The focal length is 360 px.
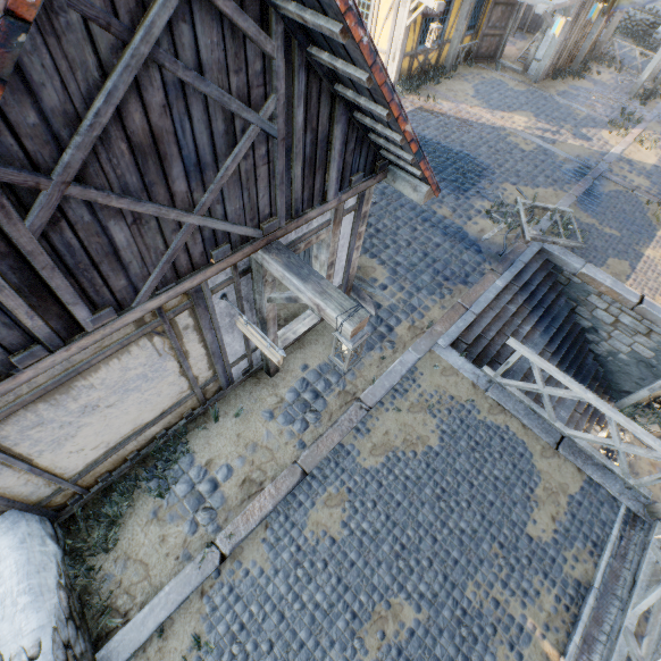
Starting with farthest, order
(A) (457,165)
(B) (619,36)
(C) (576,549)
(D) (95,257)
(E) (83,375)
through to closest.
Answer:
(B) (619,36) > (A) (457,165) > (C) (576,549) > (E) (83,375) > (D) (95,257)

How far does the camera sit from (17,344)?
2573mm

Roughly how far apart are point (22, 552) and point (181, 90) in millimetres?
4673

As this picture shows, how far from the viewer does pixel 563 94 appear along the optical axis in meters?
14.4

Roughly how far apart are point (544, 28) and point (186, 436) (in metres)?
18.9

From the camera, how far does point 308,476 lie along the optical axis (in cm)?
543

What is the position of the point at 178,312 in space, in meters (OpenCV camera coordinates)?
(-1.62, -0.19, 3.91)

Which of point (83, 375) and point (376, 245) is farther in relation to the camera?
point (376, 245)

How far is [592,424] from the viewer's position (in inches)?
368

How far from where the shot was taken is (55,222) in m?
2.22

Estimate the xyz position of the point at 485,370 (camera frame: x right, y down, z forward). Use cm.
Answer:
(278, 71, 648)

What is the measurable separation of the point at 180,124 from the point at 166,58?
0.38 m

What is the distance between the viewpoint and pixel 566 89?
14724mm

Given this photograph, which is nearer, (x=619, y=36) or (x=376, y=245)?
(x=376, y=245)

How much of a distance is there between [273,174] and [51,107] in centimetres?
170

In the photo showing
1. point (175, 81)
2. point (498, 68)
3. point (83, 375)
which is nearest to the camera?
point (175, 81)

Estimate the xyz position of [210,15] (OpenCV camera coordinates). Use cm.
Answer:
(-70, -185, 208)

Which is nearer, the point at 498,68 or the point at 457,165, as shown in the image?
the point at 457,165

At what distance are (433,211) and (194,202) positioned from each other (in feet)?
25.1

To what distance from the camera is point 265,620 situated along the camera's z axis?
14.8 ft

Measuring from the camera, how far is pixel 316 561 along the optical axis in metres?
4.87

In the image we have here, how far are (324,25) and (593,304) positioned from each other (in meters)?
9.60

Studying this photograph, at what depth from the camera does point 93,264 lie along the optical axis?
2584 mm
